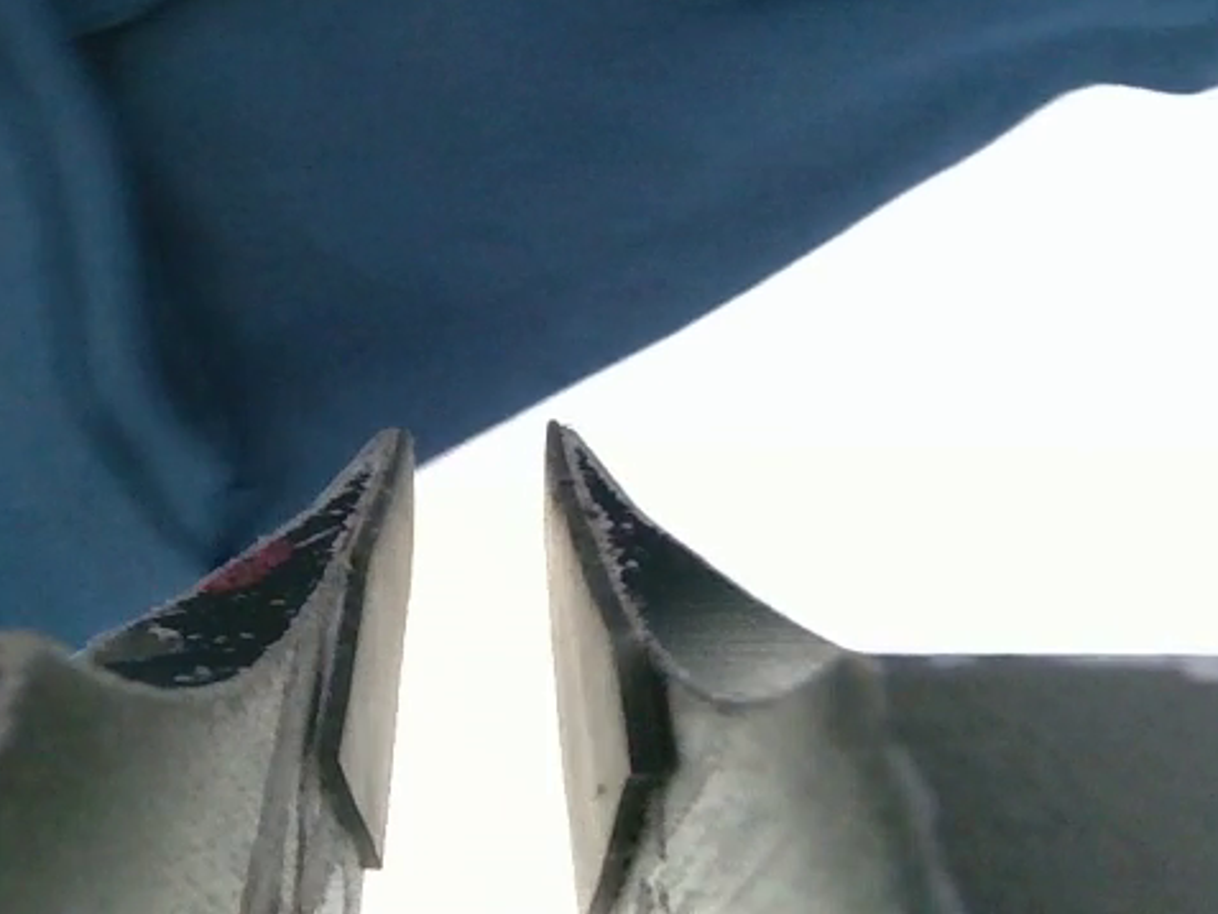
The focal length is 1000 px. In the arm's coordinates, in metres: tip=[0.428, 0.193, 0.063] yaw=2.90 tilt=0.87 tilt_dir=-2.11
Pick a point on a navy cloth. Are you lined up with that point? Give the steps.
Navy cloth: at (218, 85)
Going straight down, the gripper lands at: (411, 408)
Error right in the image ≈ -0.035 m
Error up in the image ≈ 0.057 m
Image right, in the arm's axes = (cos(yaw), sin(yaw)) = (cos(2.90), sin(2.90)) = (-0.971, 0.239)
Image up, in the arm's axes = (-sin(yaw), cos(yaw)) = (-0.239, -0.971)
Move = error right × image right + error up × image up = -0.035 × (-0.971, 0.239) + 0.057 × (-0.239, -0.971) = (0.020, -0.064) m
Target = tip + move = (0.428, 0.193) + (0.020, -0.064) = (0.448, 0.129) m
Distance to move = √(0.020² + (-0.064)²) = 0.067 m
Lined up (within 0.02 m)? 0.067 ≥ 0.02, so no
